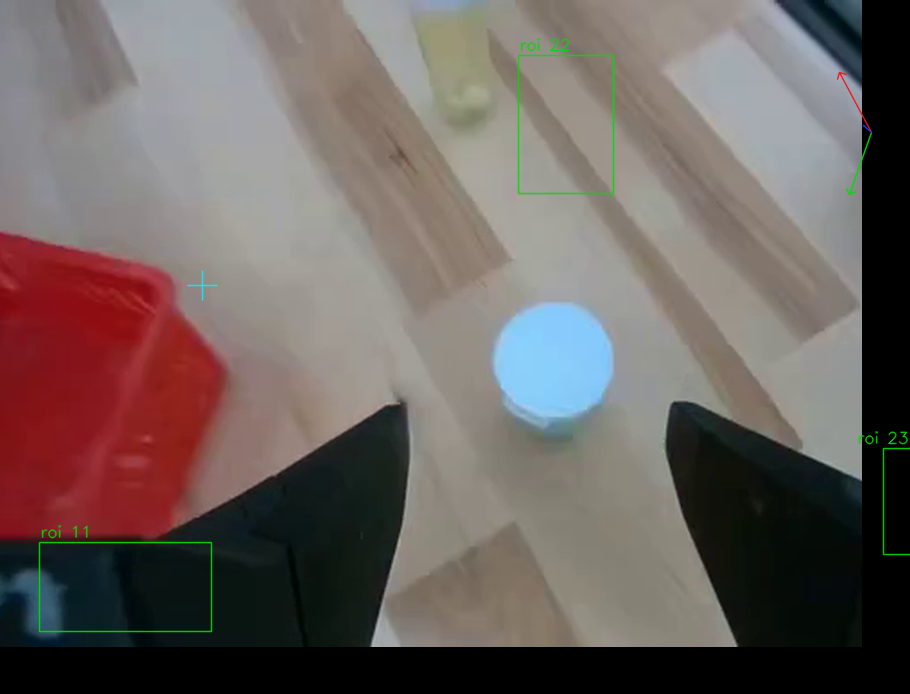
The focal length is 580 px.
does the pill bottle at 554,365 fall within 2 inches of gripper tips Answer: yes
